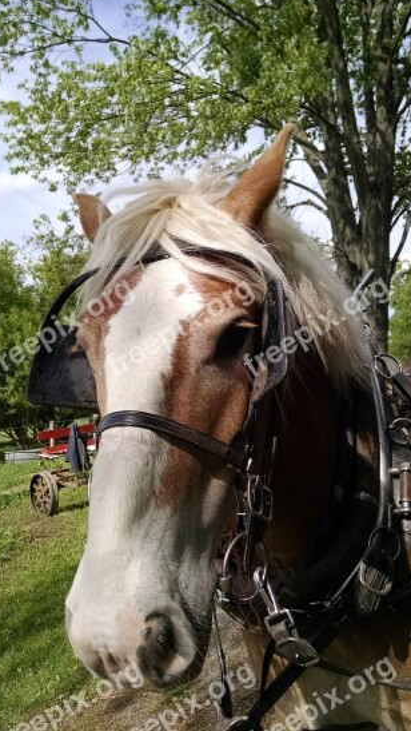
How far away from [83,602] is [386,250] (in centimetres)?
857

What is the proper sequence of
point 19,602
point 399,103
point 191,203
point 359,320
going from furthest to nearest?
point 399,103 → point 19,602 → point 359,320 → point 191,203

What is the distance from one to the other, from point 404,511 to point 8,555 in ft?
25.6

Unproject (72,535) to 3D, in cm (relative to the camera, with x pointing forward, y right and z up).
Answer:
(916, -198, -253)

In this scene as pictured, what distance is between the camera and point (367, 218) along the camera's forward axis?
8.99 meters

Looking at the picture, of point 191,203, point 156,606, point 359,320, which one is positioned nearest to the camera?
point 156,606

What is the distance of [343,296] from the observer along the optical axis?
2.02 metres

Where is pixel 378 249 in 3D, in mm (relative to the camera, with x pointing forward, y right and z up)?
(8900, 2511, 1686)

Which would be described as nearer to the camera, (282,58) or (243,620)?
(243,620)

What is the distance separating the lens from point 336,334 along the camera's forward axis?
193cm

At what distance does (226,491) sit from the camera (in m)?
1.48

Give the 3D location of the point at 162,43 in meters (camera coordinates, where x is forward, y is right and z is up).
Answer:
(8.67, -0.61, 4.51)

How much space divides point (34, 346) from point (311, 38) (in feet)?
22.3

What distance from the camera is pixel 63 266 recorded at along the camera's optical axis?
11686 millimetres

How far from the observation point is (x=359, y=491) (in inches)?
74.7

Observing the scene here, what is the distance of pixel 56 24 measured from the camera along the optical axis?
32.5 feet

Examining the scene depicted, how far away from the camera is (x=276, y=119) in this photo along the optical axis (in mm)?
7684

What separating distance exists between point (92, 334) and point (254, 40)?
304 inches

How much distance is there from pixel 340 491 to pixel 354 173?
7.98 meters

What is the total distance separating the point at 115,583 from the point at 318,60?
7302 millimetres

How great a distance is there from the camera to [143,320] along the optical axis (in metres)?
1.52

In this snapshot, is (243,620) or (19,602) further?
(19,602)
